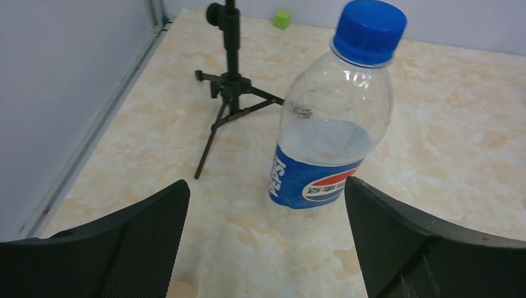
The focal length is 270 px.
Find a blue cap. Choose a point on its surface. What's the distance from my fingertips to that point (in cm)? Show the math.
Where the fingertips would meet: pixel (267, 184), depth ≈ 14.9 cm
Blue cap: pixel (373, 22), depth ≈ 11.4 cm
Ahead = object depth - fingertip depth = 11.4 - 14.9 = -3.5 cm
Right of the fingertips ≈ 4.6 cm
Down from the fingertips ≈ -7.4 cm
Total distance = √(ahead² + right² + down²) = √((-3.5)² + 4.6² + (-7.4)²) = 9.4 cm
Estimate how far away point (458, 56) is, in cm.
53.0
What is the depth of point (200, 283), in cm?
25.8
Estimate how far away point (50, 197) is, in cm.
32.9
